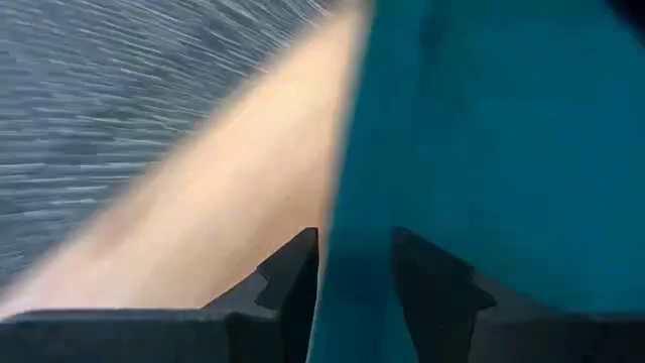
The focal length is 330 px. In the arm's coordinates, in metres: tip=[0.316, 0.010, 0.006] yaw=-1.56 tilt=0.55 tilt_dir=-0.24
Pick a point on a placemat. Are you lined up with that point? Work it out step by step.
Placemat: pixel (122, 92)
Going straight down, the gripper lands at: (346, 242)
Offset right in the image ≈ -0.083 m
Offset up in the image ≈ 0.054 m
Image right, in the arm's axes = (cos(yaw), sin(yaw)) = (cos(-1.56), sin(-1.56)) = (0.011, -1.000)
Image up, in the arm's axes = (-sin(yaw), cos(yaw)) = (1.000, 0.011)
Move = offset right · image right + offset up · image up = -0.083 · (0.011, -1.000) + 0.054 · (1.000, 0.011) = (0.053, 0.084) m
Goal = tip + move = (0.316, 0.010) + (0.053, 0.084) = (0.369, 0.094) m
Distance to move = √(0.053² + 0.084²) = 0.099 m
Lined up (within 0.02 m)? 0.099 ≥ 0.02, so no
